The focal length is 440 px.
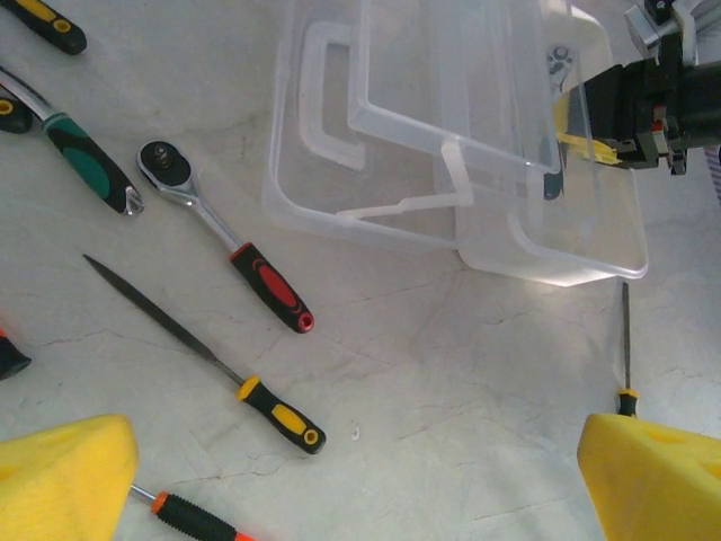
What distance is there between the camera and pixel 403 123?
202 millimetres

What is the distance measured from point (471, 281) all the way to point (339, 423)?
0.528 ft

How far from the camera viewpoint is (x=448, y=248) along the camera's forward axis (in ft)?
1.195

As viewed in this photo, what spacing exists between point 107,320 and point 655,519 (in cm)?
25.1

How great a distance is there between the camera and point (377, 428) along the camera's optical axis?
0.972 ft

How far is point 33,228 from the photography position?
236mm

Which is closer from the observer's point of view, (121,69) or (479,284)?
(121,69)

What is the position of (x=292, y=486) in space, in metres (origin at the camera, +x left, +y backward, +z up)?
(0.037, -0.262, -0.128)

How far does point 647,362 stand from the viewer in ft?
1.458

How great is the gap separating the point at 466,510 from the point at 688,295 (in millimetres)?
396

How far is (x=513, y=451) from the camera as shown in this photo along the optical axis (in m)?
0.341

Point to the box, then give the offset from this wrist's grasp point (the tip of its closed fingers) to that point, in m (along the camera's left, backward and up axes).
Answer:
[541, 265], offset (-0.142, -0.245, 0.040)

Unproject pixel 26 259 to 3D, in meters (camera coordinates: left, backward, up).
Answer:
(0.173, -0.231, 0.006)

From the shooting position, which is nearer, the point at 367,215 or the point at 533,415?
the point at 367,215

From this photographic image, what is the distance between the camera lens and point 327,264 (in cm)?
31.0

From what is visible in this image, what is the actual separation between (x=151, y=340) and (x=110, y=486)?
0.177 metres

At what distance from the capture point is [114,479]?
8.6 centimetres

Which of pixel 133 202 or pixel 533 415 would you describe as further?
pixel 533 415

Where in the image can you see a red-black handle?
[227,231]

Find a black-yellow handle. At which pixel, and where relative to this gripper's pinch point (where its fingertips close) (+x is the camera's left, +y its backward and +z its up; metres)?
[282, 416], offset (0.042, -0.163, -0.049)
